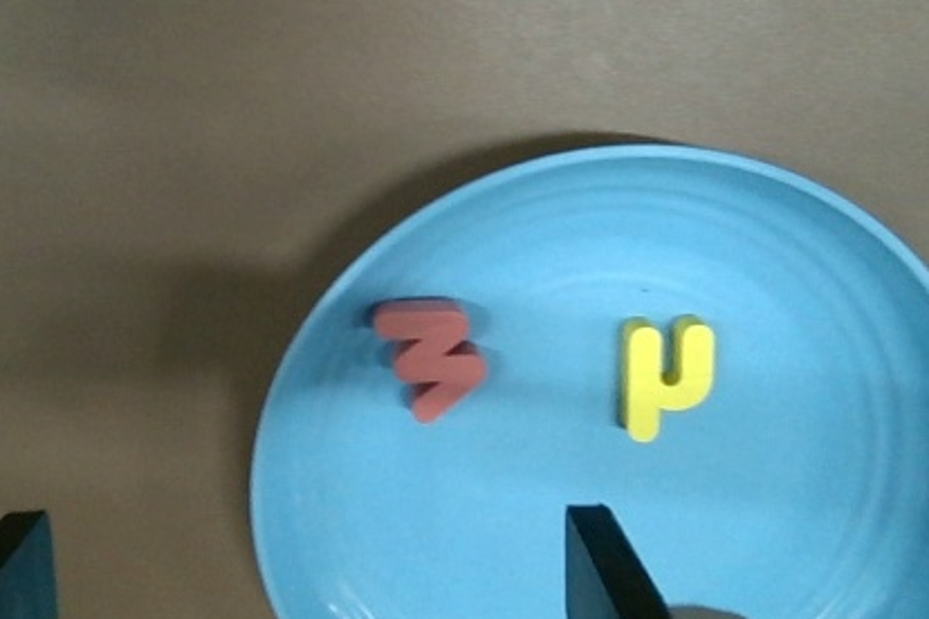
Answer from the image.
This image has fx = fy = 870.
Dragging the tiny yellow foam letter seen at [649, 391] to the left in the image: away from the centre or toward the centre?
toward the centre
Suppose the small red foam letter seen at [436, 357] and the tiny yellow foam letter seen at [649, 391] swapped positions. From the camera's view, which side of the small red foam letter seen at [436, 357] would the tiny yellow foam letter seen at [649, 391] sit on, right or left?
left
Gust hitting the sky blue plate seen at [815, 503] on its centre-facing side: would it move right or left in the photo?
right
